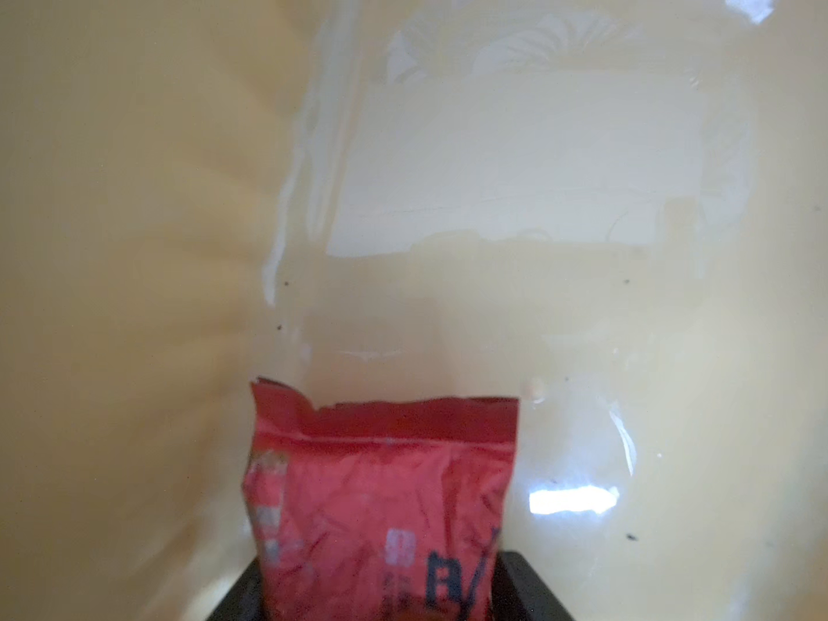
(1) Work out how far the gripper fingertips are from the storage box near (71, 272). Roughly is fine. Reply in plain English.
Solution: It measures 8cm.
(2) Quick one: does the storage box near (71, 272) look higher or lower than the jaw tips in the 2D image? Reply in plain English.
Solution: In the 2D image, the storage box near (71, 272) appears higher than the jaw tips.
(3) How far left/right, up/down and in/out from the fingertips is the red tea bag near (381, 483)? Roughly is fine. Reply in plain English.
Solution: I'd say 0cm to the left, 4cm up and 1cm back.
